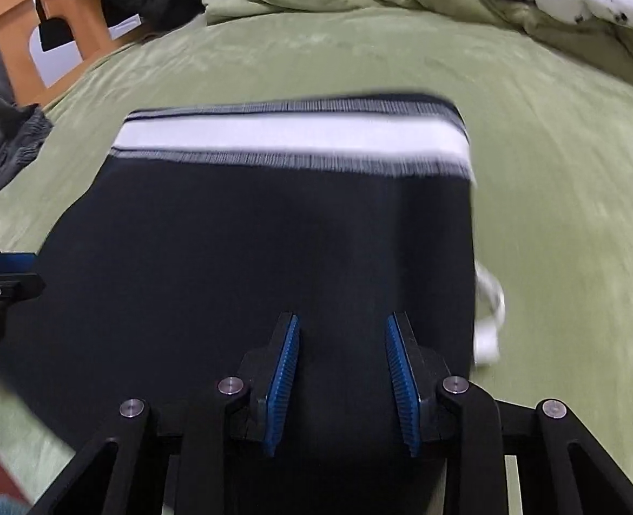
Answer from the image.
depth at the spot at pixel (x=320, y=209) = 16.0 cm.
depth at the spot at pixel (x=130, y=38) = 71.1 cm.
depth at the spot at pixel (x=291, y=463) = 10.4 cm.
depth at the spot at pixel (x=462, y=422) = 6.2 cm.
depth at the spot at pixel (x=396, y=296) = 12.8 cm.
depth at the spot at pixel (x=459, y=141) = 15.3 cm.
